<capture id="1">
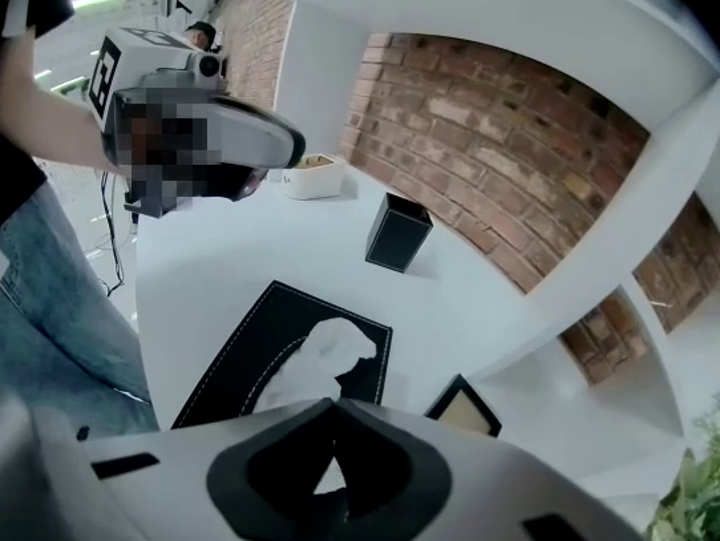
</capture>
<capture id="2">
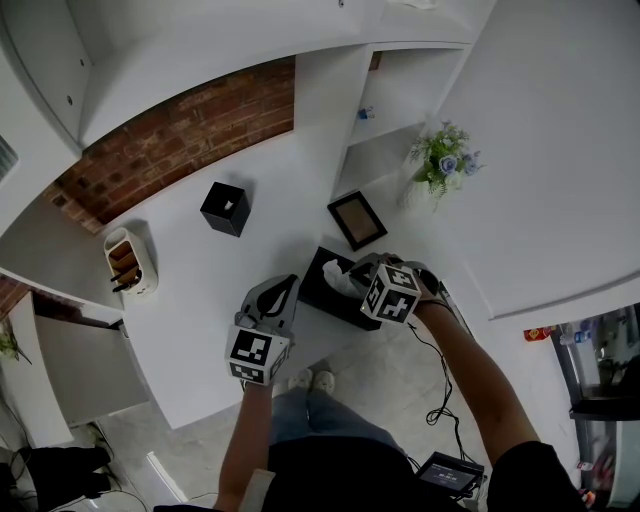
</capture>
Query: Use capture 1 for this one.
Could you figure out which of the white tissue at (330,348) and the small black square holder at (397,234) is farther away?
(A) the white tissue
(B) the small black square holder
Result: (B)
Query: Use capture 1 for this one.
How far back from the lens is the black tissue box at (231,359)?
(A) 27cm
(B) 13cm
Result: (B)
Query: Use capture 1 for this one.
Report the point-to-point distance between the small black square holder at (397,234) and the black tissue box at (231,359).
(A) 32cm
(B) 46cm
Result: (A)
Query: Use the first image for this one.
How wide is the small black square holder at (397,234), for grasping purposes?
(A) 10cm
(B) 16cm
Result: (A)
